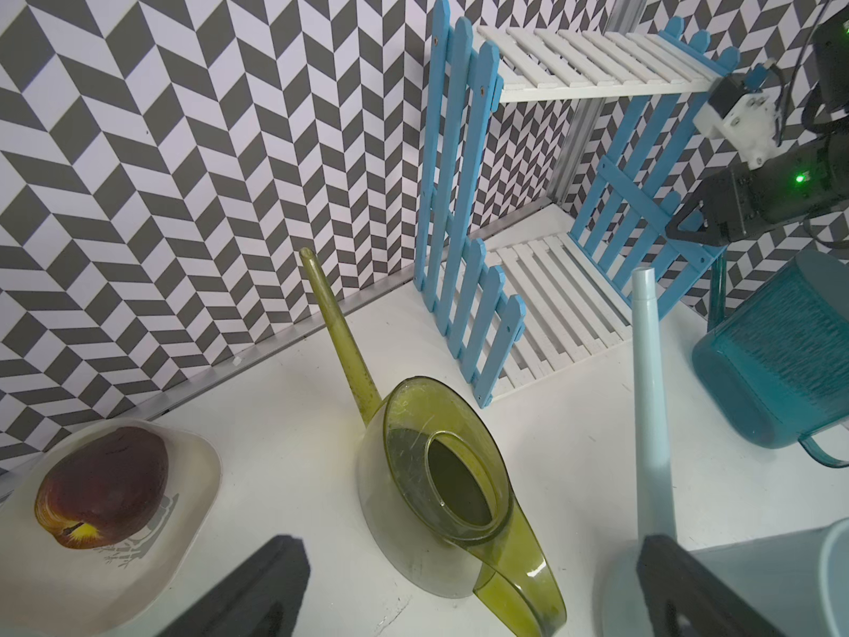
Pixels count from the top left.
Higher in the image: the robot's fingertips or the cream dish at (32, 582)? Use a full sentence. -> The robot's fingertips are higher in the image.
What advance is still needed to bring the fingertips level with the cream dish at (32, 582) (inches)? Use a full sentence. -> The gripper's remaining advance to be level with the cream dish at (32, 582) is 4.1 inches.
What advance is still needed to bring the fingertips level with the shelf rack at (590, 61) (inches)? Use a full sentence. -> The gripper's remaining advance to be level with the shelf rack at (590, 61) is 13.3 inches.
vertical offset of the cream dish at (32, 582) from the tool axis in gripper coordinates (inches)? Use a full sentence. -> The up/down move of the end effector in its own frame that lines it up with the cream dish at (32, 582) is 8.0 inches down.
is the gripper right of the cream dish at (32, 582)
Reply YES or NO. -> YES
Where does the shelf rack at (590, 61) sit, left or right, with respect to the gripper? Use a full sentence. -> Relative to the gripper, the shelf rack at (590, 61) is on the right.
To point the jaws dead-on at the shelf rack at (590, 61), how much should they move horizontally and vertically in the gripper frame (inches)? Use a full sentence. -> The sideways and vertical offset from the gripper's axis to the shelf rack at (590, 61) is 5.4 inches right and 5.8 inches up.
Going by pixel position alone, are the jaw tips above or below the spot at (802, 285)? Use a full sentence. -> The jaw tips appear below the spot at (802, 285) in the image.
